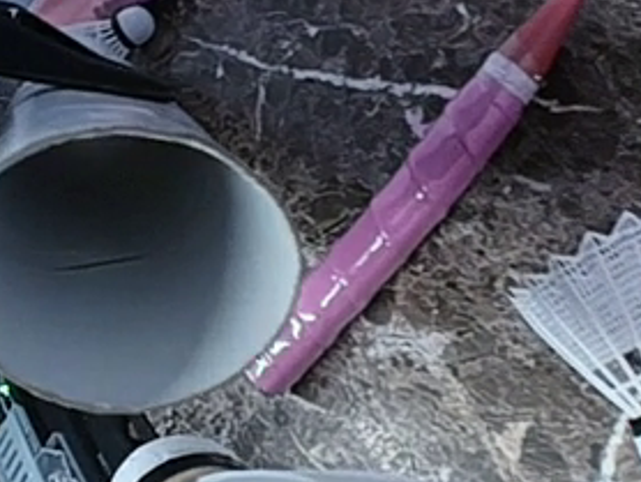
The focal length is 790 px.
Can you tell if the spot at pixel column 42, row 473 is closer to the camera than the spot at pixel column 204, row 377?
Nope
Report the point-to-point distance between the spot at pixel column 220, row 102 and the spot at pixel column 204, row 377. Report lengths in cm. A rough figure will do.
30
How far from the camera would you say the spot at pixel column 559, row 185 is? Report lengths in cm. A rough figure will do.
29
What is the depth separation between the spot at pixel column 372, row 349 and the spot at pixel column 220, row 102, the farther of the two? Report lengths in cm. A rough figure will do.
11
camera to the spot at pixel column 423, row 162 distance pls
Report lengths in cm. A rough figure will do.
31
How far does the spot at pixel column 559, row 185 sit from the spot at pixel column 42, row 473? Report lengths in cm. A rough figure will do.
34
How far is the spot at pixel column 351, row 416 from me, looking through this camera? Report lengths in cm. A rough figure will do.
33
